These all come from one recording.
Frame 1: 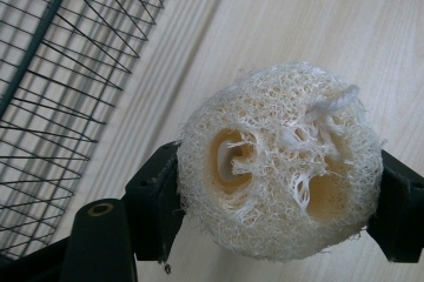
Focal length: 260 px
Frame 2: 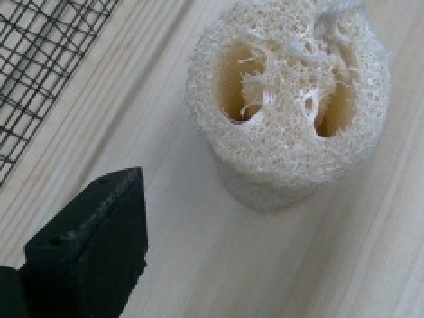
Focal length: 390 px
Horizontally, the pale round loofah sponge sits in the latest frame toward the right.
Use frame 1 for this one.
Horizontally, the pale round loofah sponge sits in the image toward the right.
